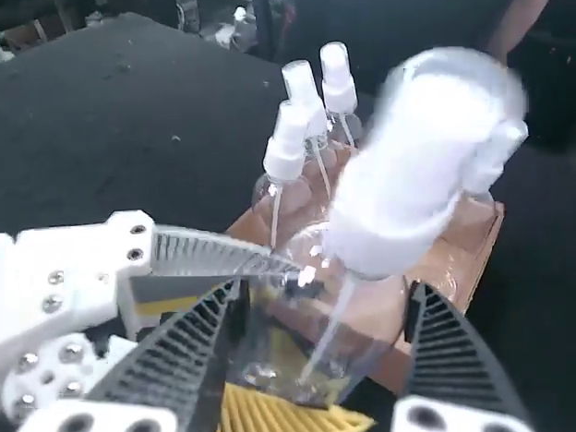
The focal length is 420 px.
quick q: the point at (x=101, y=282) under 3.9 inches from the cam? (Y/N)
N
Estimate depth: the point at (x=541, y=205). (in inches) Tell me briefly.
From the viewpoint of this photo, the point at (x=541, y=205) is 14.1 inches away.
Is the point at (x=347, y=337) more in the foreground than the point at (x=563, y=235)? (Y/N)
Y
